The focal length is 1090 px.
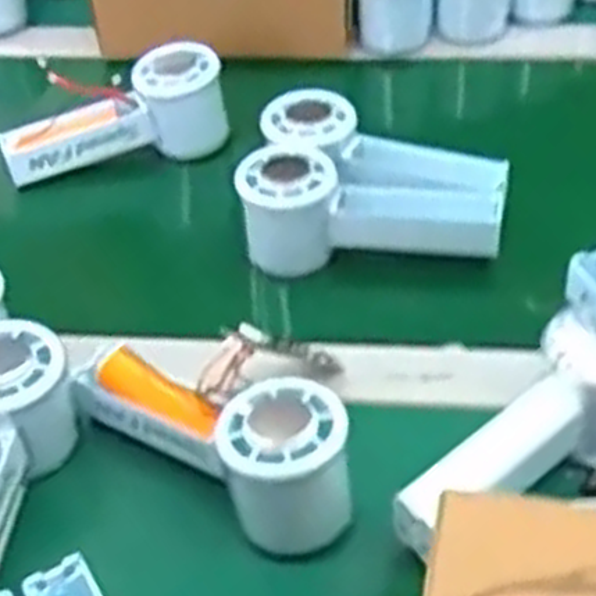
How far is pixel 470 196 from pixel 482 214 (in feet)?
0.043

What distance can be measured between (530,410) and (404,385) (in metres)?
0.097

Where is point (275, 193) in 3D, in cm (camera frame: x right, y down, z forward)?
(-1.2, -5.8, 60.6)

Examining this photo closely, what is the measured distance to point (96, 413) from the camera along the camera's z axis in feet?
1.814

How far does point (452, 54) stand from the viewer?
0.837m

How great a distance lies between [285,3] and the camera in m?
0.978

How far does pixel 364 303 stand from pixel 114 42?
13.76 inches

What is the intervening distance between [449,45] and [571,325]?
1.230ft

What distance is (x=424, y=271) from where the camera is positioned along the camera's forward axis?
672 mm

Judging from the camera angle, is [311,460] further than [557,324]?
No

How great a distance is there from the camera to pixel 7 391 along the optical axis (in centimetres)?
50.0

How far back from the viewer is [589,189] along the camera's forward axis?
90.8 centimetres

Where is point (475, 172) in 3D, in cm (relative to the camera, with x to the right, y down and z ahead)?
(10.5, -7.4, 63.8)

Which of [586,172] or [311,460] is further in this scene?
[586,172]

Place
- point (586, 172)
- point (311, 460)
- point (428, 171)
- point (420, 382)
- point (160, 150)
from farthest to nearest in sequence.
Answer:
point (586, 172) → point (160, 150) → point (428, 171) → point (420, 382) → point (311, 460)

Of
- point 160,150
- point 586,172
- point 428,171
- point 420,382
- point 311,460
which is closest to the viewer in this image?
point 311,460

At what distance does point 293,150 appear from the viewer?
0.650m

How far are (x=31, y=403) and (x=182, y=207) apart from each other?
0.304 metres

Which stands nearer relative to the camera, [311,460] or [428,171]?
[311,460]

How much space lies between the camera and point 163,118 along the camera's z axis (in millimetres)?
728

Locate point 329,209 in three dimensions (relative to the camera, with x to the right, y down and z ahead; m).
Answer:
(0.018, -0.051, 0.627)

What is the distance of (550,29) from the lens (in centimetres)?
85.3

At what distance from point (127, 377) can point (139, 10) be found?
436 millimetres
